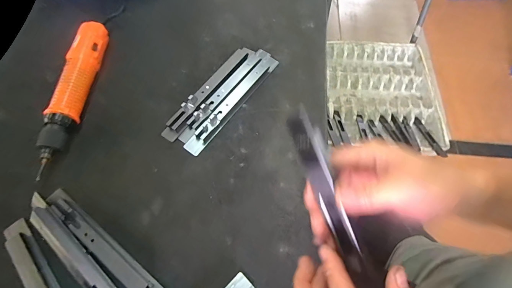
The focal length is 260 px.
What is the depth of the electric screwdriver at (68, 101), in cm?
41.3
